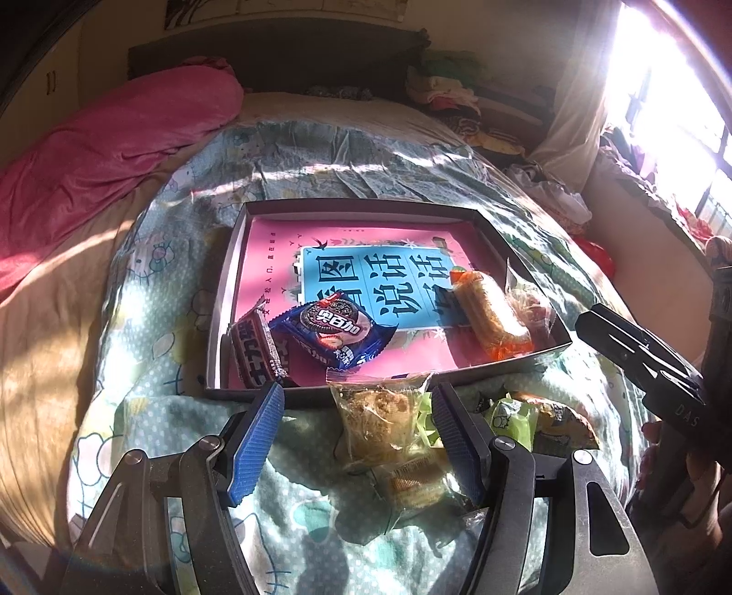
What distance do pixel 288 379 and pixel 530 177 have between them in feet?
5.53

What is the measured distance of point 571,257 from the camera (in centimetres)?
36.8

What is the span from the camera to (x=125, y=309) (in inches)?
6.96

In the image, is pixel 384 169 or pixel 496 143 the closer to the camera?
pixel 384 169

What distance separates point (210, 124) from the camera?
0.58 meters

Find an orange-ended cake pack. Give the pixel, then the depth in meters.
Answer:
(492, 316), 0.227 meters

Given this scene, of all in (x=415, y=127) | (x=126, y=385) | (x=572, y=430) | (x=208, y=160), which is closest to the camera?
(x=126, y=385)

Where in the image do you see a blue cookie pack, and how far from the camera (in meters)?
[334, 332], 0.195 meters

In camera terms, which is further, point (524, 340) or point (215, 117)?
point (215, 117)

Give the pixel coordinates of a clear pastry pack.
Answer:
(375,420)

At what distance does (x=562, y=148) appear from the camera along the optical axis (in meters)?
1.14

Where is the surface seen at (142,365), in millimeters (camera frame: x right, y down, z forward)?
(-169, 40, 169)

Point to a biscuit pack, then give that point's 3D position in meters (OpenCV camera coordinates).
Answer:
(411, 485), at (0.030, 0.101, 0.142)

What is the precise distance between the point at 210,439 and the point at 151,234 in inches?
12.82

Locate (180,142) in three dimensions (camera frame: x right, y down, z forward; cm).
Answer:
(-44.6, -42.5, 49.7)

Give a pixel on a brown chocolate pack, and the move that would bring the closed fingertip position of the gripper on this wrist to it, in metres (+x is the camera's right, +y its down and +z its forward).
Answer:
(257,353), offset (-0.066, -0.009, 0.042)

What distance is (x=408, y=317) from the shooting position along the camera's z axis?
243 millimetres

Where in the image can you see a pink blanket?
(105,151)

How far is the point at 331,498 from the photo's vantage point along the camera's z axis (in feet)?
0.48

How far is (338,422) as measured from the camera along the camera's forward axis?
6.94 inches

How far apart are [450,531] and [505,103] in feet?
6.47

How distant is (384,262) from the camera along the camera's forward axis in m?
0.29

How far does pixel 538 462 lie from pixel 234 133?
0.69 m
